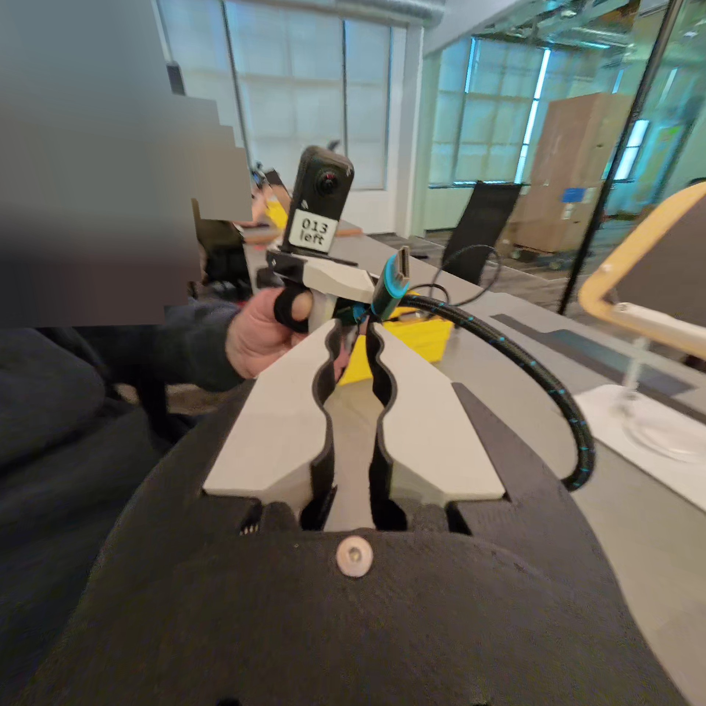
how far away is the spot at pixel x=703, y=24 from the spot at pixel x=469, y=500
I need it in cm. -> 587.3 centimeters
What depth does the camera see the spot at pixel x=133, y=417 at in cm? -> 28.3 centimeters
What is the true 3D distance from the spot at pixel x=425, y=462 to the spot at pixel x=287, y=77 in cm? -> 563.0 centimeters
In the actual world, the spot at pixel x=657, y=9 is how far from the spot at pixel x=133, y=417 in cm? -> 447.2 centimeters
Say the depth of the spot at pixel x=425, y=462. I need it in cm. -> 7.0 centimeters
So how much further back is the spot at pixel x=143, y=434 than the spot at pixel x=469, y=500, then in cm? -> 21.3 centimeters
